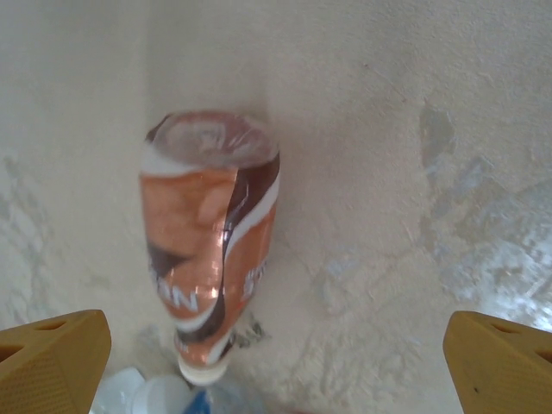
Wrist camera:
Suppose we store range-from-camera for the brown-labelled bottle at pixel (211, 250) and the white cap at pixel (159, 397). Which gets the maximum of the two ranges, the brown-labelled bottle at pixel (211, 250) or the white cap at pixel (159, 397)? The white cap.
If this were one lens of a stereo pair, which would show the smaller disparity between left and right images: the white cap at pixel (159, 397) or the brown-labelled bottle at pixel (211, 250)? The white cap.
